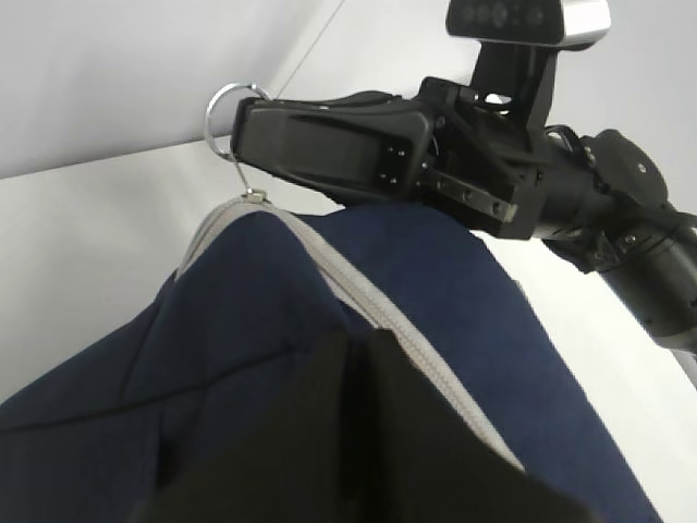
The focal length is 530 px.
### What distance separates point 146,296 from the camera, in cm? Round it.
It's about 37 centimetres away.

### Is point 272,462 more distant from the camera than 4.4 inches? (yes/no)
No

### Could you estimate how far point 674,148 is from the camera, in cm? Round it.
About 65 centimetres.

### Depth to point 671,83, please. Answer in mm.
Its depth is about 635 millimetres.

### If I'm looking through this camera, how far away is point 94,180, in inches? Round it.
15 inches or so.

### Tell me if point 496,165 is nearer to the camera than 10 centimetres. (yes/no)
No

